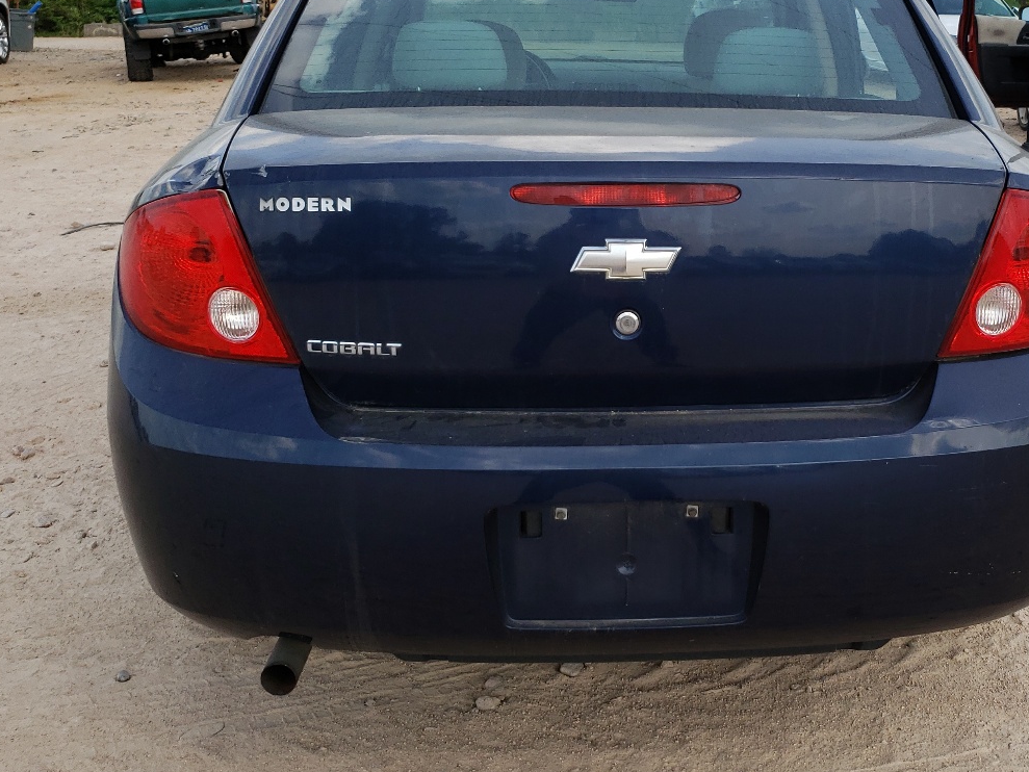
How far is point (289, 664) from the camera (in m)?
1.877
